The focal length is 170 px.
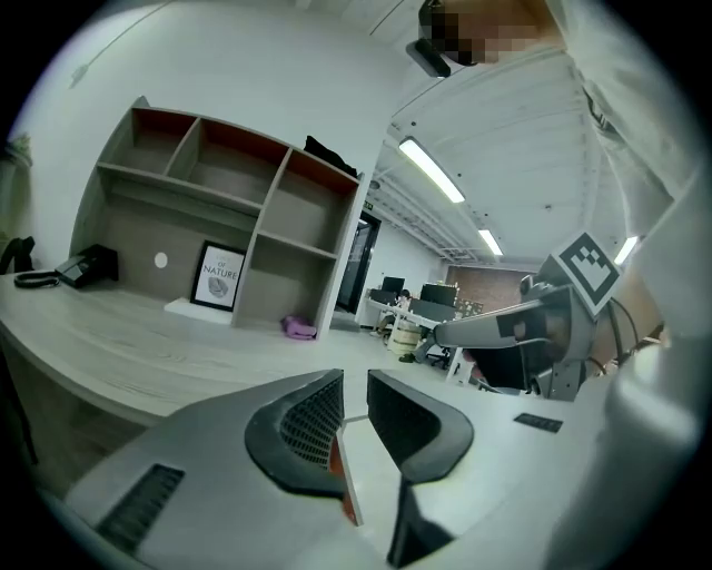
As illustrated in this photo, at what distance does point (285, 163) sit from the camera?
398 mm

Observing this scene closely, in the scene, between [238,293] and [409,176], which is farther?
[409,176]

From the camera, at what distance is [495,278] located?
3839 mm

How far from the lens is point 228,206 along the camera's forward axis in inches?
15.72

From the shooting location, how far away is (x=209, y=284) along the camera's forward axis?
1.391 ft

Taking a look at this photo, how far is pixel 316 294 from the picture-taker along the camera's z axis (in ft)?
1.916

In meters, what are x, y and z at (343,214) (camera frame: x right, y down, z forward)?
(-0.039, -0.252, 0.574)

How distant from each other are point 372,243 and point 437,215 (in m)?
1.569

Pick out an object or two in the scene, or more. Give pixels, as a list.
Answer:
- telephone (83, 268)

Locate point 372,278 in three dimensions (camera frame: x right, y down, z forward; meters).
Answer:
(0.423, -0.123, 3.891)

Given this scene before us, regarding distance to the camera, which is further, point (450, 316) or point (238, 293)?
point (450, 316)

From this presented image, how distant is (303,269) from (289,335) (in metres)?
0.241

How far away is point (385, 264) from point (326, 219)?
3.514m

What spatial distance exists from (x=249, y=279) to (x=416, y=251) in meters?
4.524

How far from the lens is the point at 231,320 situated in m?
0.383

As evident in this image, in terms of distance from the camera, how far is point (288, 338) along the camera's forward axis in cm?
45.0

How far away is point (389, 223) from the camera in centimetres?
392.9

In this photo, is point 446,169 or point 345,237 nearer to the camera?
point 345,237
